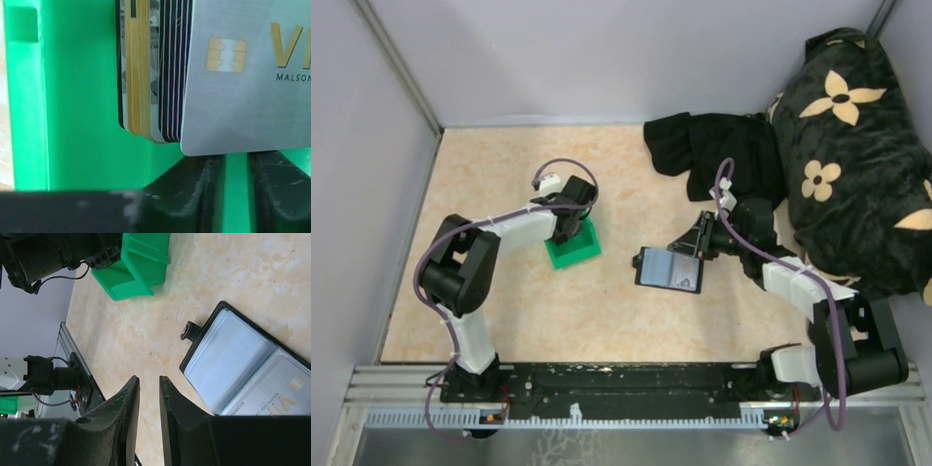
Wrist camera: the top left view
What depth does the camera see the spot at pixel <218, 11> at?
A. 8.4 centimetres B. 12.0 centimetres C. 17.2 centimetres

A. 8.4 centimetres

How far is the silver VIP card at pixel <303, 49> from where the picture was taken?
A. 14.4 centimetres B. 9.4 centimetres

B. 9.4 centimetres

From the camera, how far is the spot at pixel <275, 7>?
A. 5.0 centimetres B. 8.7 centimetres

B. 8.7 centimetres

